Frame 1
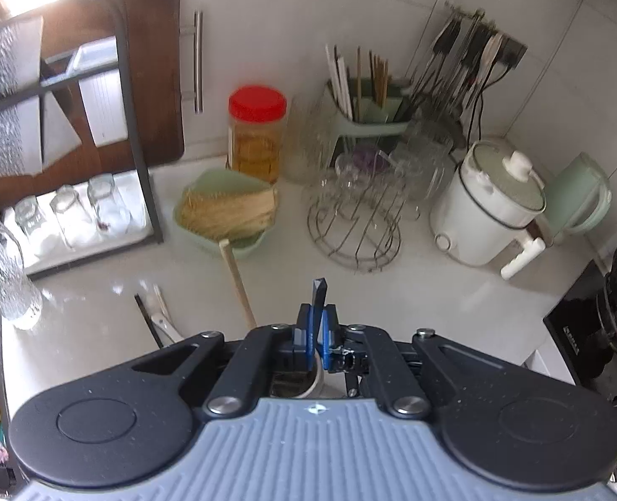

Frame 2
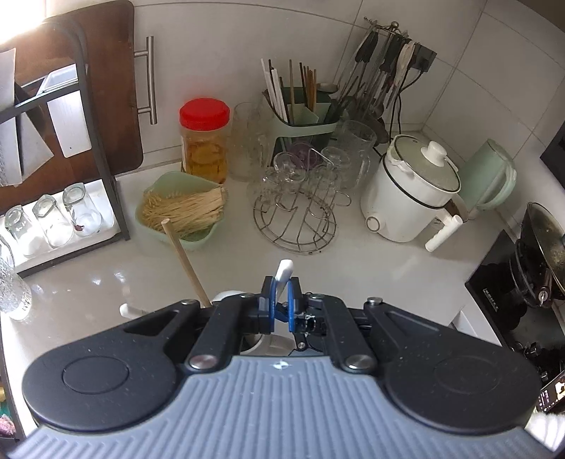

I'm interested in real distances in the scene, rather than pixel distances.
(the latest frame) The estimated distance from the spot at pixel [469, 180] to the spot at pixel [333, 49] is 21.9 inches.
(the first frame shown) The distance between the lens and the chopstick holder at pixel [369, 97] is 21.0 inches.
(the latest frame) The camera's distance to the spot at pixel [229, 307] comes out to 3.6 inches.
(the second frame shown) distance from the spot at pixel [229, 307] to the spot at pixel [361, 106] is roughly 25.6 inches
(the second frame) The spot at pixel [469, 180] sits 25.9 inches from the camera.
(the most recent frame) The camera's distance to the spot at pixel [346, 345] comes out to 2.6 inches.
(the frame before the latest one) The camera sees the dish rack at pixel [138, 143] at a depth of 12.1 inches.
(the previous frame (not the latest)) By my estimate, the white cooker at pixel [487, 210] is 17.8 inches from the camera.
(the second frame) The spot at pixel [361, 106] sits 24.0 inches from the camera.
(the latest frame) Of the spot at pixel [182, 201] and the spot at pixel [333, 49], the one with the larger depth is the spot at pixel [333, 49].
